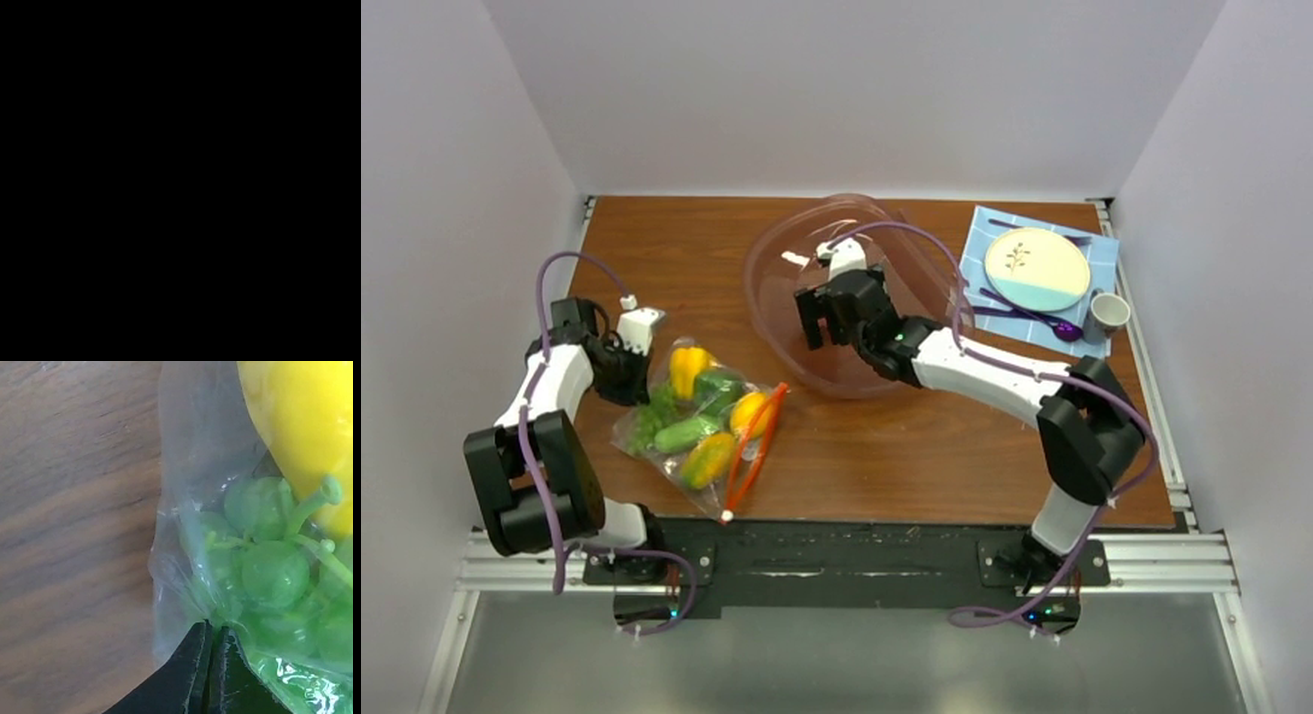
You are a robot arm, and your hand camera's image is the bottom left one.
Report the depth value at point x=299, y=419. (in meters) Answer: 0.117 meters.
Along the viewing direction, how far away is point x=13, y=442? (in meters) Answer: 0.166 meters.
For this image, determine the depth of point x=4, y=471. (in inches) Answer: 6.7 inches.
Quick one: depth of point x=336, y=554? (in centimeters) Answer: 12.8 centimeters.
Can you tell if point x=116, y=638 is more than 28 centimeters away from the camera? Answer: No.
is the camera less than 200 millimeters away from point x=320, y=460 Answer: Yes.
